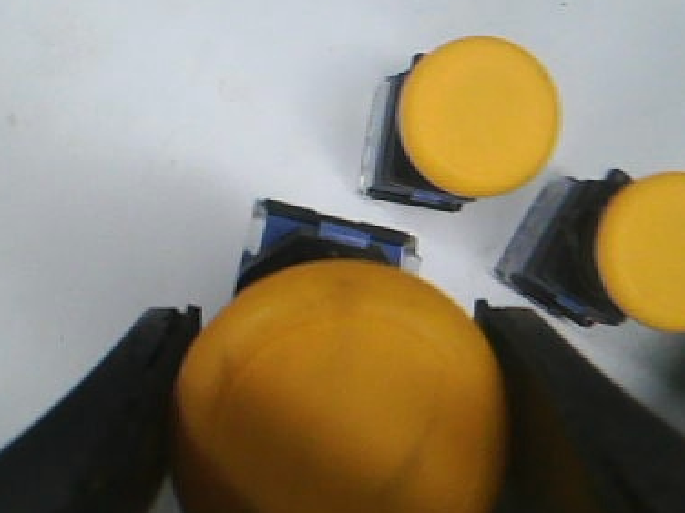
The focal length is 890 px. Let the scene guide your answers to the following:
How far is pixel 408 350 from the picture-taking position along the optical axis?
0.332 feet

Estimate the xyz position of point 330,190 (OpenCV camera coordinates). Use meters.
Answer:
(-0.004, -0.020, 0.268)

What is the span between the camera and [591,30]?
27.9cm

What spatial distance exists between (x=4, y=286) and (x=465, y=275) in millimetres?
135

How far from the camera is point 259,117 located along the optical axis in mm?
264

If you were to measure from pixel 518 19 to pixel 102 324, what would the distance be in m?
0.156

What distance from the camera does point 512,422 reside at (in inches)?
4.22

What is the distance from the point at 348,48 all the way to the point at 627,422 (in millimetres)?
195

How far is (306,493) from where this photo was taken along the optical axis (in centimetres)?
9.8

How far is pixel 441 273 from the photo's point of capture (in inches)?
10.83

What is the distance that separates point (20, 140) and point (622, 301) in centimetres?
16.8

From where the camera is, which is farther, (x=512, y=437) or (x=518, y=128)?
(x=518, y=128)

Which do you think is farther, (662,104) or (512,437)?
(662,104)

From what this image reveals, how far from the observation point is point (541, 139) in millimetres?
200

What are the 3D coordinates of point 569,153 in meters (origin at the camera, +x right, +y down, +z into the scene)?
(0.071, -0.032, 0.279)

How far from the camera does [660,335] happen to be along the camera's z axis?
0.285 m

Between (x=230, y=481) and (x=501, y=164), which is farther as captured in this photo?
(x=501, y=164)

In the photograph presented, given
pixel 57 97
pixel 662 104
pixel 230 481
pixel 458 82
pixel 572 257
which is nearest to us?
pixel 230 481

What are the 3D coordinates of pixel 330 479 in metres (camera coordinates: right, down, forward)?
(-0.001, 0.024, 0.098)

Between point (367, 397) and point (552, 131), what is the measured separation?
0.120 metres

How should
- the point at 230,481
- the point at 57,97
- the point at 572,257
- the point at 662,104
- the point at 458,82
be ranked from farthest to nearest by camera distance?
the point at 662,104 > the point at 57,97 > the point at 572,257 > the point at 458,82 > the point at 230,481

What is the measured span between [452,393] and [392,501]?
13 mm

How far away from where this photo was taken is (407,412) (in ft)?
0.328
